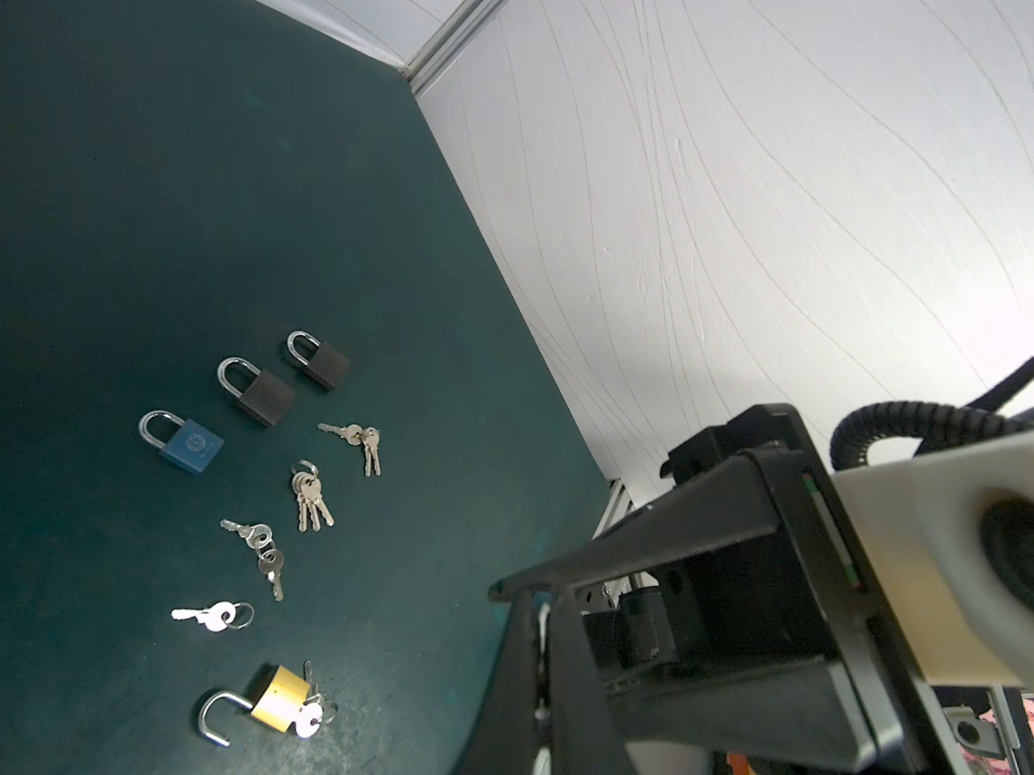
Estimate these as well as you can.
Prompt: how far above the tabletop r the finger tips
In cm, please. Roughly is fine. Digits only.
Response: 25

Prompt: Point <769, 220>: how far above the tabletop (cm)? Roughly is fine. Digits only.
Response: 36

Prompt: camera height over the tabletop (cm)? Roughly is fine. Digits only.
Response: 32

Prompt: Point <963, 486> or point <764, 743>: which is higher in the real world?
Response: point <963, 486>

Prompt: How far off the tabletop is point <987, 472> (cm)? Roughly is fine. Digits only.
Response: 34

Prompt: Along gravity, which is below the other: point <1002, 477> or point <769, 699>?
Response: point <769, 699>

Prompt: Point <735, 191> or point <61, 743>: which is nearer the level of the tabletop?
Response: point <61, 743>

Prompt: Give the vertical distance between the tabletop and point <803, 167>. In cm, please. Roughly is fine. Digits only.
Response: 42

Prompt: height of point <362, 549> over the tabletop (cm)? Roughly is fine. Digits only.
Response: 0

